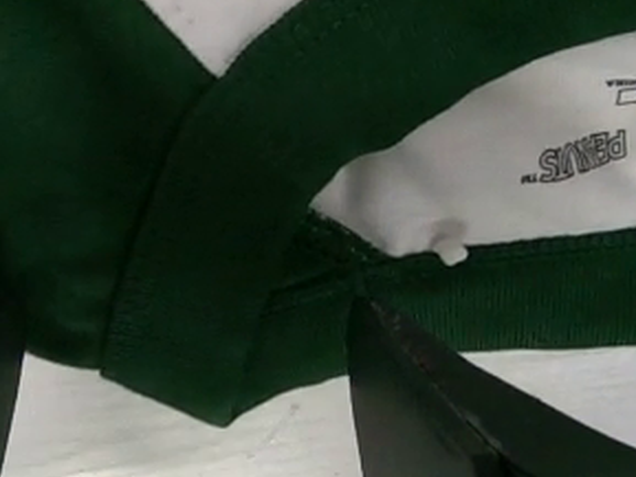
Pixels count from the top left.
Compared with point (73,80), point (273,300) is farther from the lens by 28 millimeters.
Relative to the camera, point (489,187) sits at a depth of 154 millimeters.
The distance of point (60,394) from point (489,187) is about 94 millimeters.
Given point (86,225) and point (60,394), the farther one from the lens is point (60,394).
The distance separating point (84,251) and point (86,225) is roughly 5 millimeters.
A straight line from point (73,80) to point (573,49) would be 79 millimeters long.
